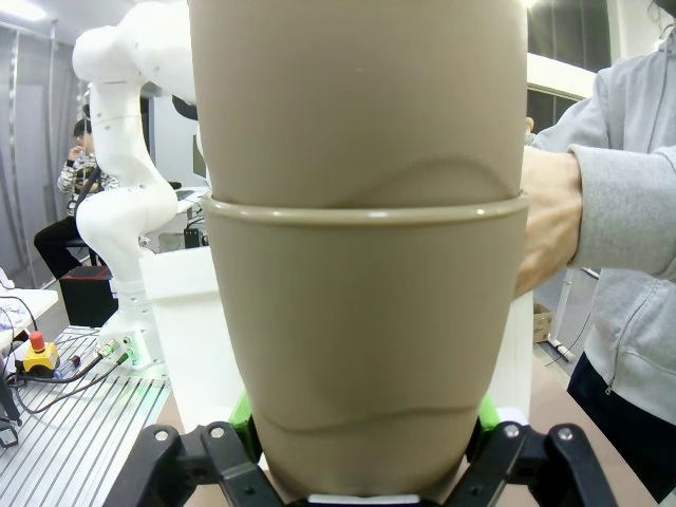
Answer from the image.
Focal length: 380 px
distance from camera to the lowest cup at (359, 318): 7 cm.
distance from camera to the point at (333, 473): 9 cm.
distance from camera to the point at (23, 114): 258 cm.
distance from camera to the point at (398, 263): 6 cm.
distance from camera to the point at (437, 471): 9 cm.
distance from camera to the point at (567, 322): 257 cm.
